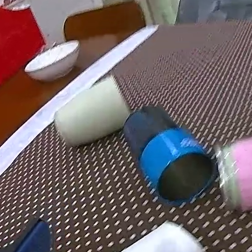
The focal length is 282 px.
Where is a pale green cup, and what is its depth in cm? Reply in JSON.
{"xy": [93, 118], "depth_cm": 38.2}
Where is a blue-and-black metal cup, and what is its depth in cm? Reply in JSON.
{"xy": [170, 155], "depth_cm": 25.5}
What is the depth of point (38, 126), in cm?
50.5
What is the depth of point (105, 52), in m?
0.758
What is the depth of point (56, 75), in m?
0.688
